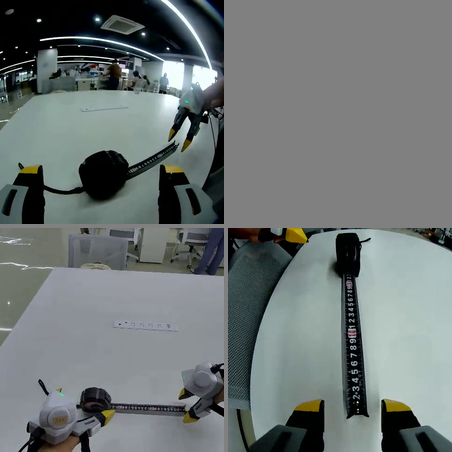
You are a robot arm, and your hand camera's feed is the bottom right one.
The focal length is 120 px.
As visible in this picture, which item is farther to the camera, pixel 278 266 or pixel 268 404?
pixel 278 266

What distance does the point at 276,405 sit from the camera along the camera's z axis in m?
0.141

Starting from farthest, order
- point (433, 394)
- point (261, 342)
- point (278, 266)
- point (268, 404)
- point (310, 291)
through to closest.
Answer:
1. point (278, 266)
2. point (310, 291)
3. point (261, 342)
4. point (268, 404)
5. point (433, 394)

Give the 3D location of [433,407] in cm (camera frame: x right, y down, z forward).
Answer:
(13.1, 9.8, 10.8)

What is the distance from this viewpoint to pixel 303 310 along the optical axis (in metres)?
0.196

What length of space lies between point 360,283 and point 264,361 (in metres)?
0.222

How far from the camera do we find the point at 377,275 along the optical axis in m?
0.211

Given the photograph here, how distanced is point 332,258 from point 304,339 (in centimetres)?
22.9

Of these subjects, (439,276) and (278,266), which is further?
(278,266)

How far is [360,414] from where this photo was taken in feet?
0.368

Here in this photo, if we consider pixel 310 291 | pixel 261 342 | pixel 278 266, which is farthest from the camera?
pixel 278 266

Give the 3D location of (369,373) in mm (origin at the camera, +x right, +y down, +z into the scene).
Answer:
(38, 43, 143)

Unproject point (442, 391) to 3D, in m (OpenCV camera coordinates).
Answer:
(0.152, 0.078, 0.114)

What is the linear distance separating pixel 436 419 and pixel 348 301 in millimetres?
232

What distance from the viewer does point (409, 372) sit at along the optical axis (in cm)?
13.5

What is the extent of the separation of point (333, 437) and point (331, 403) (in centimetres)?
5.0

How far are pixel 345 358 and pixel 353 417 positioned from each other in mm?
77

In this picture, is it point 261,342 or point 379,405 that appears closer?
point 379,405

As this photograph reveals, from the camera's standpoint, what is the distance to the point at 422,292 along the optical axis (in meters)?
0.185

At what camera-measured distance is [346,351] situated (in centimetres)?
14.4

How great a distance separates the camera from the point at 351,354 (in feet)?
0.464

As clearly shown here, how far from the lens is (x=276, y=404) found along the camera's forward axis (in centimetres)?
14.1

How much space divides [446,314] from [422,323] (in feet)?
0.257
